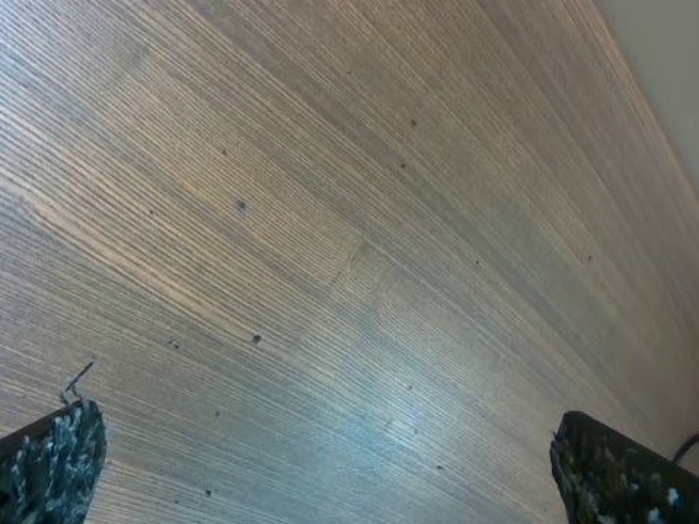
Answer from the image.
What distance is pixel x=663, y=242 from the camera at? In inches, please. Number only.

19.6

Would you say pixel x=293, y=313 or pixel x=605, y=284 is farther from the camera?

pixel x=605, y=284

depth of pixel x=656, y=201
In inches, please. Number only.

18.9

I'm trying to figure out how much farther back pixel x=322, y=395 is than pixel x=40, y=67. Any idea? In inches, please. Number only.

4.0

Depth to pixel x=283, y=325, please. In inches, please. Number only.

11.5

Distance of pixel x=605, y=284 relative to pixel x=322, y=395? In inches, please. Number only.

12.0

